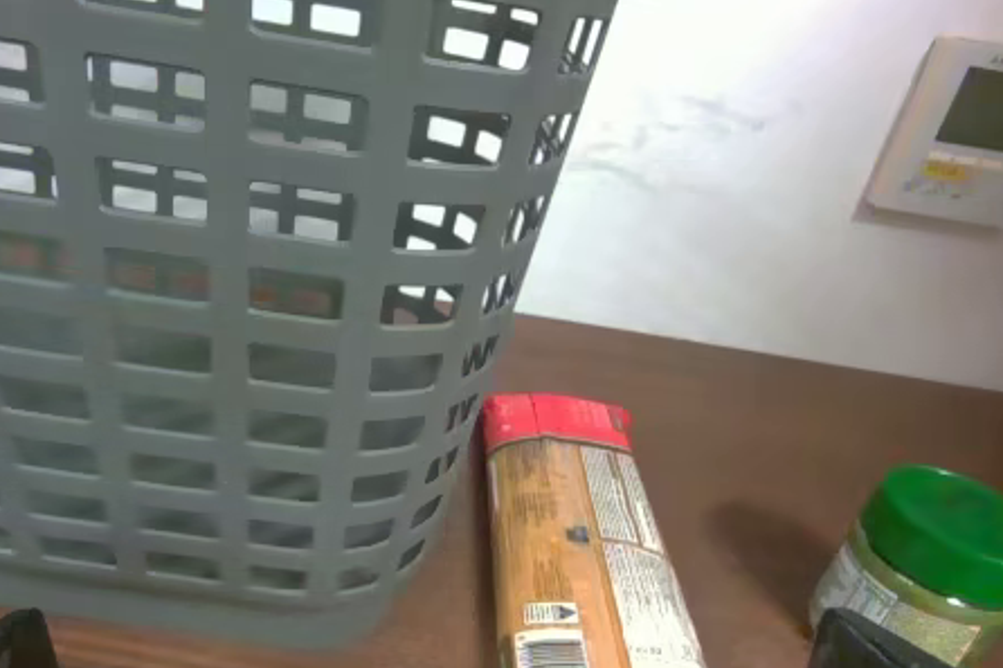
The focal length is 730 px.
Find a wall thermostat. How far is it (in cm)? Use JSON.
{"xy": [990, 124], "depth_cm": 53.3}
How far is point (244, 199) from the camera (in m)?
0.176
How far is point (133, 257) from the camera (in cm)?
19.1
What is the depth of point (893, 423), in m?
0.560
